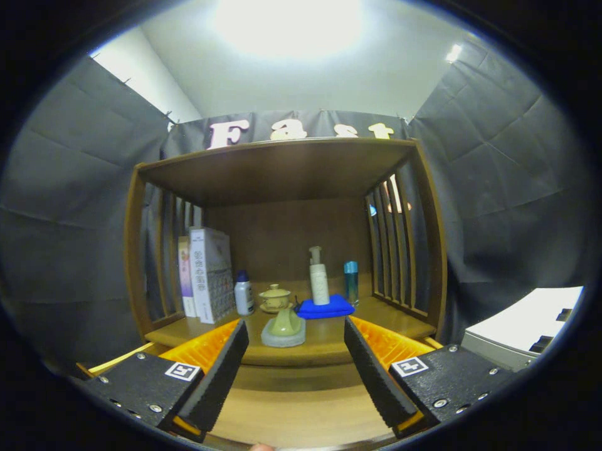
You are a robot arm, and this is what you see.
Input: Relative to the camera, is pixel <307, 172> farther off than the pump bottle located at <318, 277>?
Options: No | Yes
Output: No
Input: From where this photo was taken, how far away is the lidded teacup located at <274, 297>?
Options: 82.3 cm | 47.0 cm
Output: 47.0 cm
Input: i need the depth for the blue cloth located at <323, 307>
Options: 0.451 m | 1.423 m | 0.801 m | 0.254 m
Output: 0.451 m
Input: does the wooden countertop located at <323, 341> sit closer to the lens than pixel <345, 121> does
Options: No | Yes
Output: Yes
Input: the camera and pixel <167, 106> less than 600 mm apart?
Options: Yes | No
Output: No
